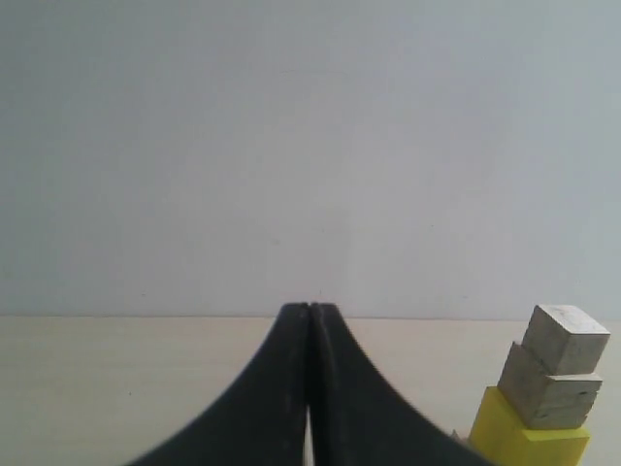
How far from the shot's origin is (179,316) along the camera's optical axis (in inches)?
26.80

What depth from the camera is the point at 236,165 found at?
611 mm

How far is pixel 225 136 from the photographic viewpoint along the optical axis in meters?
0.593

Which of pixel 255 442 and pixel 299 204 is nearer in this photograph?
pixel 255 442

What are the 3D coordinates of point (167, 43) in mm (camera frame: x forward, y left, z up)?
(540, 158, 189)

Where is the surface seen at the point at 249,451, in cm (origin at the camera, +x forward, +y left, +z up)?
(6.0, 0.7, -3.0)

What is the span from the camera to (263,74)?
0.574 m

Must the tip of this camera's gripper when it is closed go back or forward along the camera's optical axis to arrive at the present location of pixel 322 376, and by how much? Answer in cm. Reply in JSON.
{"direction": "back", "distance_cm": 3.4}

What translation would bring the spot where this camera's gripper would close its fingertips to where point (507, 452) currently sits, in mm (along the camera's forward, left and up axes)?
(270, -159, -163)

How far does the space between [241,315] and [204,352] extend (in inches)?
3.72

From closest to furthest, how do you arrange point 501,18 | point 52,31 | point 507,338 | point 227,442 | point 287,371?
1. point 227,442
2. point 287,371
3. point 52,31
4. point 501,18
5. point 507,338

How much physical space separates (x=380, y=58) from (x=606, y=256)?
0.529 meters

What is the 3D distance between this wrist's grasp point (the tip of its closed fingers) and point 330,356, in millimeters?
31

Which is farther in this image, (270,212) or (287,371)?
(270,212)

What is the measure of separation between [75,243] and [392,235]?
16.84 inches

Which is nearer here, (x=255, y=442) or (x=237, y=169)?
(x=255, y=442)

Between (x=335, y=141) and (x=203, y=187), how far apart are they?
0.181 m

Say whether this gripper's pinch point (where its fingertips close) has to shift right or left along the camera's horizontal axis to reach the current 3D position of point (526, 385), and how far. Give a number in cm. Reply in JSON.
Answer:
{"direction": "right", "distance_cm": 17.3}

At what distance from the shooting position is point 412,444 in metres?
0.063

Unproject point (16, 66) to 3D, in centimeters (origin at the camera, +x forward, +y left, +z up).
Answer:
(52.0, 31.4, 15.6)

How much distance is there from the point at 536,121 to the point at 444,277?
0.262 m

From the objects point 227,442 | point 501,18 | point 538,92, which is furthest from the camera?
point 538,92

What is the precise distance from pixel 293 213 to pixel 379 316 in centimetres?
23.3

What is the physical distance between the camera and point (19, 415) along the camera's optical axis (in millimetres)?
486

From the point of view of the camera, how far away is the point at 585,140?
705mm

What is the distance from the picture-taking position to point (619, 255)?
80.9 cm

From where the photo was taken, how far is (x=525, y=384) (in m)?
0.388
